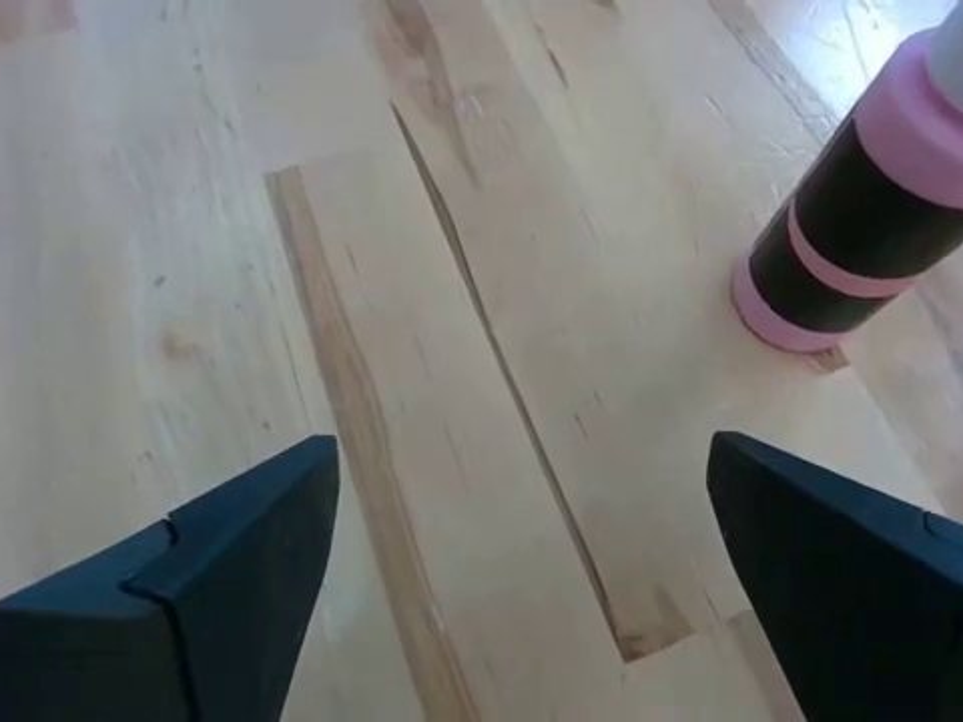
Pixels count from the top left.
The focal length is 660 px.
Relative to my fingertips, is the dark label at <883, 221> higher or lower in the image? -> In the image, the dark label at <883, 221> appears higher than the fingertips.
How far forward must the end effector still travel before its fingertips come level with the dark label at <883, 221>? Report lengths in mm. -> 29 millimetres.
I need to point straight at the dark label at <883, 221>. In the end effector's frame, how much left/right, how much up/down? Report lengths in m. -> The gripper should go 0.067 metres to the right and 0.036 metres up.
